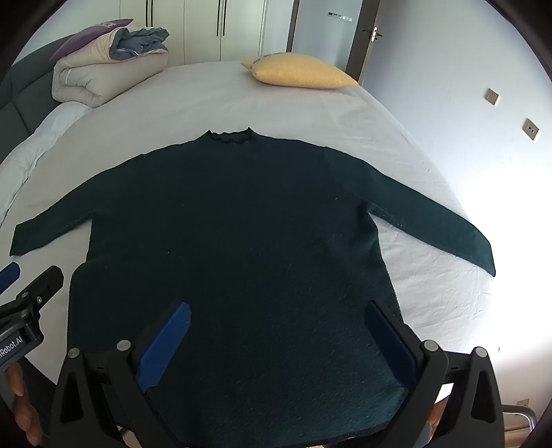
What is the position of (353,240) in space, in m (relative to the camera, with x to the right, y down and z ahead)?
(0.108, 0.005, 0.286)

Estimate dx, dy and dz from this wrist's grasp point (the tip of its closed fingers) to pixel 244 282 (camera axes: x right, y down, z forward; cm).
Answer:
(-3.9, 1.7, 11.5)

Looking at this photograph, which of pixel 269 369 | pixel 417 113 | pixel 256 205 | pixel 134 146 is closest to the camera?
pixel 269 369

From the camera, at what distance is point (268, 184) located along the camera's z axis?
0.33m

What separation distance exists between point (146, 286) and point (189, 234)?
0.301 ft

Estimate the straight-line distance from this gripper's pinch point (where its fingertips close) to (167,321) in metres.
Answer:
0.07

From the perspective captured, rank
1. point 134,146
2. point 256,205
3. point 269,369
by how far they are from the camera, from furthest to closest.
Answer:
point 134,146
point 256,205
point 269,369

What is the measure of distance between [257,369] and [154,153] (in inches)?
17.10

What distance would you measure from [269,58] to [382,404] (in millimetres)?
1014

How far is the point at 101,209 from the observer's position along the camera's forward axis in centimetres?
28.3

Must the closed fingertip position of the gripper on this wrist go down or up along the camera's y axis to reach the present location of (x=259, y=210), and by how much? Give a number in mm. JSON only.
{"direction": "up", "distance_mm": 75}

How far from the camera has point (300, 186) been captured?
33.1 centimetres

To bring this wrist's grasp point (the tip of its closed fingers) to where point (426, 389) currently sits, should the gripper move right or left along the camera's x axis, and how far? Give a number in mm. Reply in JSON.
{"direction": "right", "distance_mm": 46}

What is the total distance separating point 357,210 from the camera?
12.44 inches

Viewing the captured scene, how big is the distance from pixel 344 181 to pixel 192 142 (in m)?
0.32

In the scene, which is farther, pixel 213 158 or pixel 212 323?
pixel 213 158

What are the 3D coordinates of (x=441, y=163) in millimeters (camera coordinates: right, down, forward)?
(1273, -570, 1204)

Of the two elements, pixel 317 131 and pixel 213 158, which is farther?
pixel 317 131

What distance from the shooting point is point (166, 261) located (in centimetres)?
24.8

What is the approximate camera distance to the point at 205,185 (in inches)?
12.73

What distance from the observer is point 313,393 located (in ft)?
0.58

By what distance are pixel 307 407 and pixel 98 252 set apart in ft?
1.15

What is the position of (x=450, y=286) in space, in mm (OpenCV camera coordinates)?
(294, 83, 265)

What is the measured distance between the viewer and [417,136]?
4.491 feet

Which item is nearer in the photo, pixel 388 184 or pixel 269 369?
pixel 269 369

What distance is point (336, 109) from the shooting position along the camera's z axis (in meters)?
0.56

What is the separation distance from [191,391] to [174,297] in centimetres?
11.2
